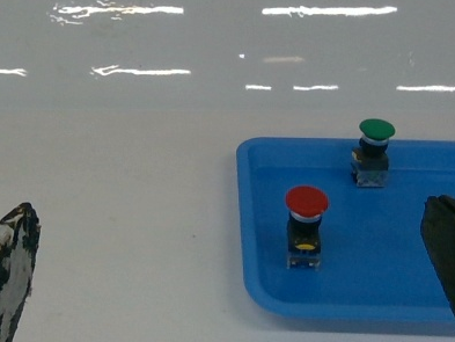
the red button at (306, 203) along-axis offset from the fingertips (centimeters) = 23.8
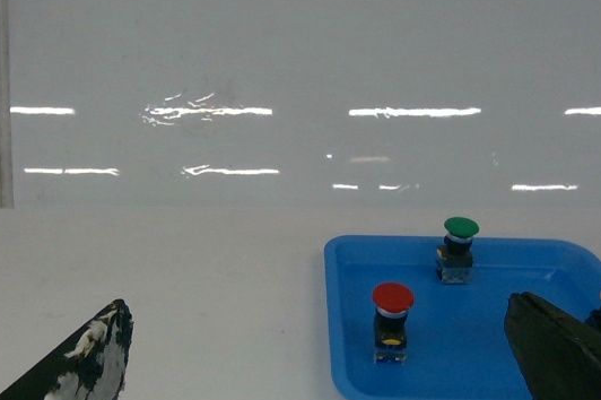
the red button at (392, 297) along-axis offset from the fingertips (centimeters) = 24.1
